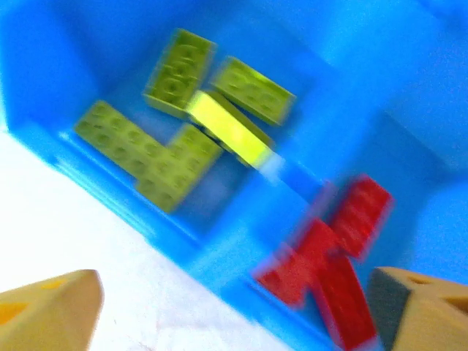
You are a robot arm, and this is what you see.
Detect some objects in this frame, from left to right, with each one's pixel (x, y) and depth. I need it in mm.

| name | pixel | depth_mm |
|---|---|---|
| yellow-green toy brick | [104, 128] | 211 |
| yellow-green toy brick | [180, 72] | 228 |
| yellow-green toy brick | [188, 156] | 216 |
| yellow-green toy brick | [204, 109] | 210 |
| yellow-green toy brick | [253, 91] | 240 |
| red toy brick | [289, 281] | 199 |
| red toy brick | [339, 297] | 216 |
| red toy brick | [356, 221] | 230 |
| blue plastic bin | [381, 88] | 148 |

